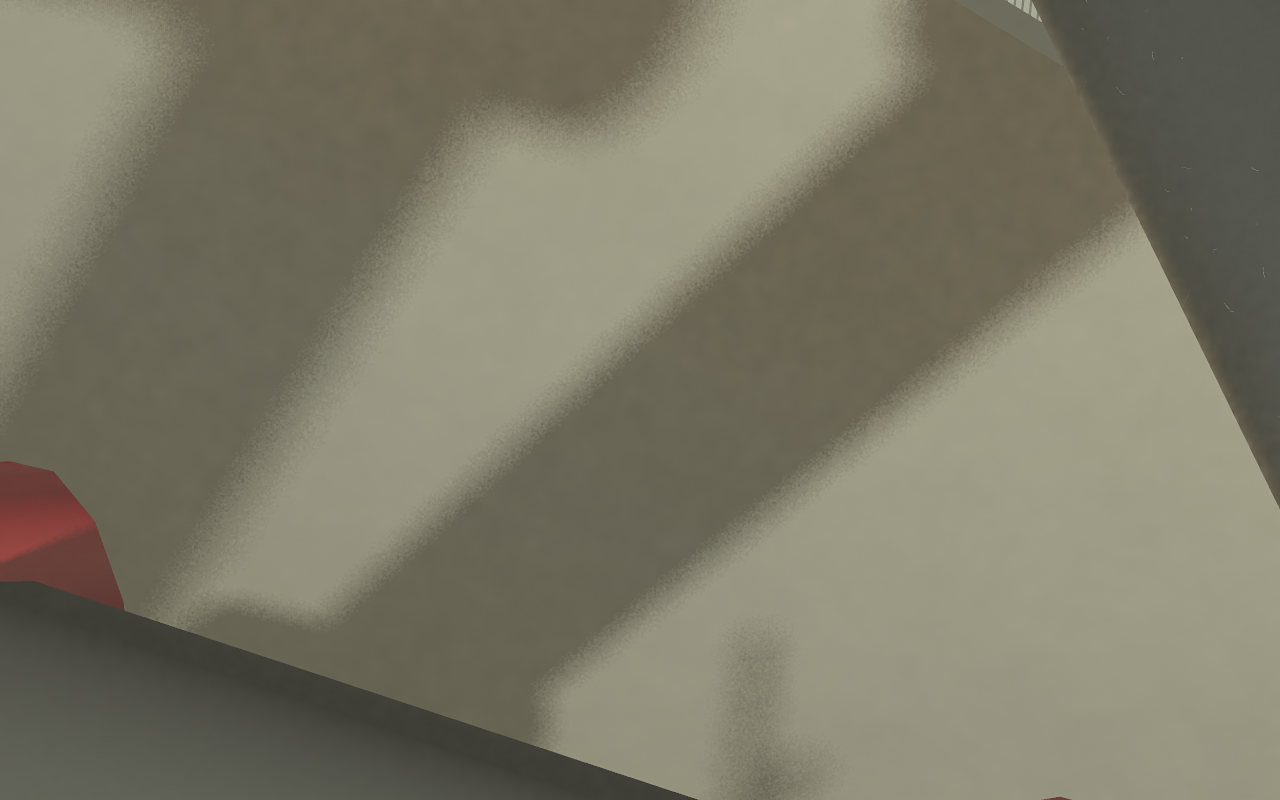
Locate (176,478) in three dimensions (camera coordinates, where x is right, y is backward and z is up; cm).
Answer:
(-23.2, -159.8, -3.9)

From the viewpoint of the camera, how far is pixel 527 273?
1464 mm

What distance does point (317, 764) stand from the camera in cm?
67.2

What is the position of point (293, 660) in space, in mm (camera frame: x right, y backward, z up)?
(-183, -1685, -137)

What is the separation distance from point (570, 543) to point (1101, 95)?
74.0cm

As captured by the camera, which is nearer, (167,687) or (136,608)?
(167,687)

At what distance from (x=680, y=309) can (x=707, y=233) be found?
50 millimetres

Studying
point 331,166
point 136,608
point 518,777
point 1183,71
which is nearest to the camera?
point 518,777

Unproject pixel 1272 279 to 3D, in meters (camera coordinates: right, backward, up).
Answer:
(0.162, -0.817, 0.031)

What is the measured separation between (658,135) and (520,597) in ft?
1.055

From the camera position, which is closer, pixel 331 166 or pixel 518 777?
pixel 518 777

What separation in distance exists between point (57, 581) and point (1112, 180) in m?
0.743

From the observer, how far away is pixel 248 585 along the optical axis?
1.648 m

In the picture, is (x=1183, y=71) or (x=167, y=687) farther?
(x=1183, y=71)

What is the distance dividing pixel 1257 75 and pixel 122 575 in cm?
93.7

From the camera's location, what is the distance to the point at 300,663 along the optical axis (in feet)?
5.531

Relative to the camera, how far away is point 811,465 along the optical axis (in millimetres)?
1524

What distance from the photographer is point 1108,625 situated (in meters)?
1.572

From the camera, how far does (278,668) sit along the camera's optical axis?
702 millimetres

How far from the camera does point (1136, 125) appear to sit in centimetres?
86.7

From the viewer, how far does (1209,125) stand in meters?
0.844

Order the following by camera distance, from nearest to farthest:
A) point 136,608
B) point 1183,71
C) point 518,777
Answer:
1. point 518,777
2. point 1183,71
3. point 136,608

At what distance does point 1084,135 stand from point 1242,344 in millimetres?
545
